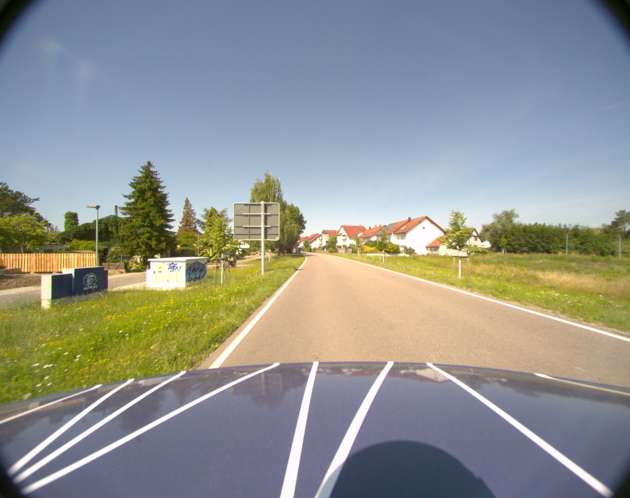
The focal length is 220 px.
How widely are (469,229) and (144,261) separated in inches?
1336

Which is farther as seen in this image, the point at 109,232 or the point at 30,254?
the point at 109,232

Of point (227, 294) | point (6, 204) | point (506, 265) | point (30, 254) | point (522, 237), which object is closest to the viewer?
point (227, 294)

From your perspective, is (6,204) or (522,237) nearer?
(6,204)

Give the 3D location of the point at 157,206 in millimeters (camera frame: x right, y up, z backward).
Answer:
(-19971, 5679, -27771)

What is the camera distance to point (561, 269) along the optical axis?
30.8 metres

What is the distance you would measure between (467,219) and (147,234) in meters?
32.0

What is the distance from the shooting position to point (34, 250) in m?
24.7

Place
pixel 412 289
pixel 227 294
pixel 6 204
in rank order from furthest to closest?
pixel 6 204 → pixel 412 289 → pixel 227 294

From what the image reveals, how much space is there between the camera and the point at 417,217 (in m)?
62.8

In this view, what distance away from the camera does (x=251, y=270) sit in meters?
21.4

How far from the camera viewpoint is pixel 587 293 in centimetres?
1786

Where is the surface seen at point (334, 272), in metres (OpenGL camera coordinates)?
(1.29, -1.49, -15.74)

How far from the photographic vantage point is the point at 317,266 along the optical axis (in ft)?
68.0

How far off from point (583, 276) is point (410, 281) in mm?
28017

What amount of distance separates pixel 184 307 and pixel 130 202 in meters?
29.7

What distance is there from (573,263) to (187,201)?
70.8 metres

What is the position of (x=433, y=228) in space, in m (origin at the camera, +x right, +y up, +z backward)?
(31.53, 6.07, -59.56)

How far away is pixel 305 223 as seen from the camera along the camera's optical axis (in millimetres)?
55557

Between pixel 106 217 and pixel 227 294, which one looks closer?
pixel 227 294

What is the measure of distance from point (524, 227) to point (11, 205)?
361ft

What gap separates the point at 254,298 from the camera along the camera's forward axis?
312 inches

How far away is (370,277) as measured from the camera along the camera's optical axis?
41.3ft
